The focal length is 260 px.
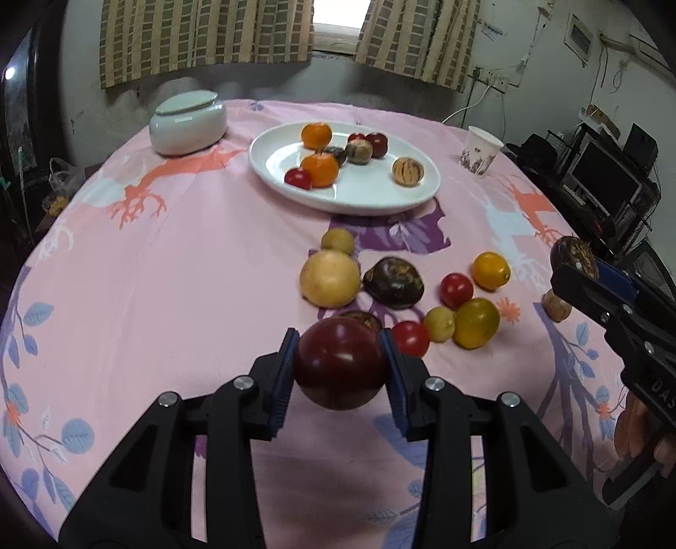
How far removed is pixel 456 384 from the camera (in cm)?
16.9

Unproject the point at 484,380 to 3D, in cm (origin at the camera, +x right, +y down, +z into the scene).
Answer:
(11.8, 9.1, 17.2)

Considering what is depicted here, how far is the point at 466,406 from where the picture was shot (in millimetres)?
64

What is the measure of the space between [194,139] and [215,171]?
0.090 m

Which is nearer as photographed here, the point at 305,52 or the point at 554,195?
the point at 305,52

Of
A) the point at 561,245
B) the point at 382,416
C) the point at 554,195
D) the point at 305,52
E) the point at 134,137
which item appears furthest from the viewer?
the point at 554,195

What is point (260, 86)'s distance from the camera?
822mm

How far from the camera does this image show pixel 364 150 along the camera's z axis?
335mm

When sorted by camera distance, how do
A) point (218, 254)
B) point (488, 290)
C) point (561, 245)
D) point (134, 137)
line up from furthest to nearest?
1. point (134, 137)
2. point (488, 290)
3. point (218, 254)
4. point (561, 245)

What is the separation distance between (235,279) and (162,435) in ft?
0.527

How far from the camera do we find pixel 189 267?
0.198 metres

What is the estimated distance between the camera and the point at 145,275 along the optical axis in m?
0.183

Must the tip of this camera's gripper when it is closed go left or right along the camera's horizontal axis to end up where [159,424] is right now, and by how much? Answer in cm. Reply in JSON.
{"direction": "left", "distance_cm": 5.1}

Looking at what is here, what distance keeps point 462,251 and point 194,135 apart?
0.403 m

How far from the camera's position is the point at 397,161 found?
12.37 inches

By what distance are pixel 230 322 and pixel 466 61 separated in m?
1.143

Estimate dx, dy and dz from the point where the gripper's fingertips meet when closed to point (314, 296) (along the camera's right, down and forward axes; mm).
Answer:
(-17, -14, 57)

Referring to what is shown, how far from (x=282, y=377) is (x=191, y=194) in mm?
265

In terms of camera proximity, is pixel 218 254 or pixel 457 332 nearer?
pixel 457 332

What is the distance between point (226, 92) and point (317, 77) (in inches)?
14.72

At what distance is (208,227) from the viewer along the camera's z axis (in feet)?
0.764

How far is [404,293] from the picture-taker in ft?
0.635

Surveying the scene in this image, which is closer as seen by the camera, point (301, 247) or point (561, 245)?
point (561, 245)

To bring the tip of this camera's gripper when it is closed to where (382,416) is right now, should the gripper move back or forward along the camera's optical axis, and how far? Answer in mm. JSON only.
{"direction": "forward", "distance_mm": 19}

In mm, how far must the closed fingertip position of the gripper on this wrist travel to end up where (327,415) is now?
61

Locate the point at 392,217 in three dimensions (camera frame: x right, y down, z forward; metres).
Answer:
(0.062, -0.058, 0.288)

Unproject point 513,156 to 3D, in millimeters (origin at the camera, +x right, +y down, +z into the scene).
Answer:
(929, -591, 1055)
